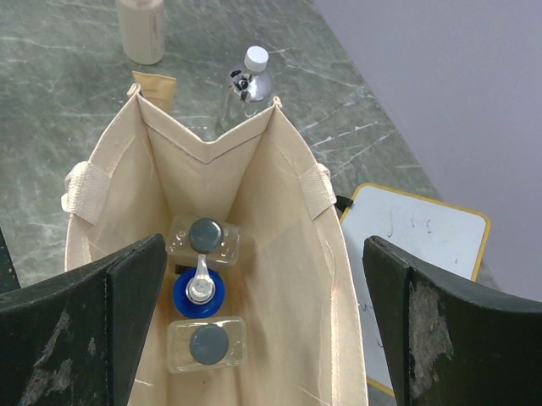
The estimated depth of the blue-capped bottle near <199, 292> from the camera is 0.32 m.
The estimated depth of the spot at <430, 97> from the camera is 0.62 m.
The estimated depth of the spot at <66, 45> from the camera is 0.57 m.
